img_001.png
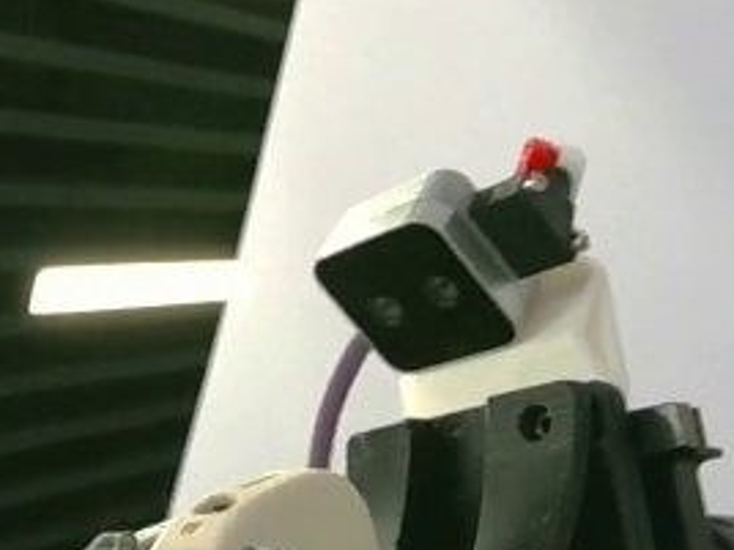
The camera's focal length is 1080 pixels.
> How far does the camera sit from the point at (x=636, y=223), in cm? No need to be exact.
61
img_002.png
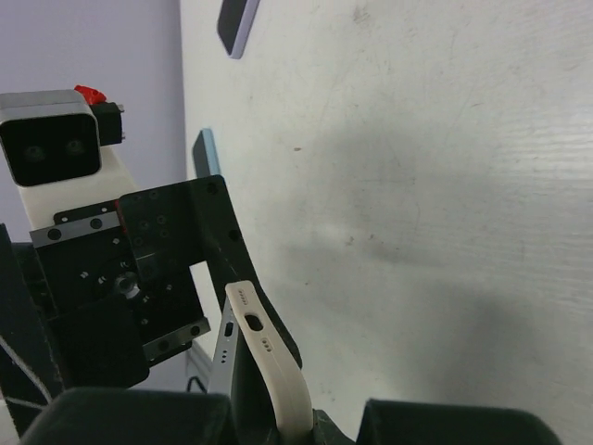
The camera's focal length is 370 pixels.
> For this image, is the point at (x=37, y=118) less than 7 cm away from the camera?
No.
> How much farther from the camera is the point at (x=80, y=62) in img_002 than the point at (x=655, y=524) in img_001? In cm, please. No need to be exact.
22
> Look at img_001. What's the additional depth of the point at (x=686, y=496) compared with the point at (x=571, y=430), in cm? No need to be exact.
4
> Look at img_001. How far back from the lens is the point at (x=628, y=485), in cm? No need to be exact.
25
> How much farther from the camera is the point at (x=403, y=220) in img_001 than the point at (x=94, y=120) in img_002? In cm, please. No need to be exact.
10
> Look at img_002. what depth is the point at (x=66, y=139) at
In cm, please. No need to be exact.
18
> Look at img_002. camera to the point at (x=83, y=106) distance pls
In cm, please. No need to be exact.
18
